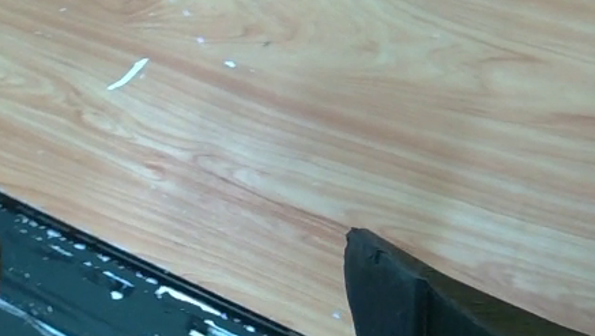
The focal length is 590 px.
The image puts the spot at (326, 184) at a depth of fourteen inches.
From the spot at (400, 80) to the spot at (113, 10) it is eight inches.
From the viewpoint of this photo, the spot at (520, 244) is thirteen inches away.
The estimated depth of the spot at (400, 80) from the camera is fourteen inches.
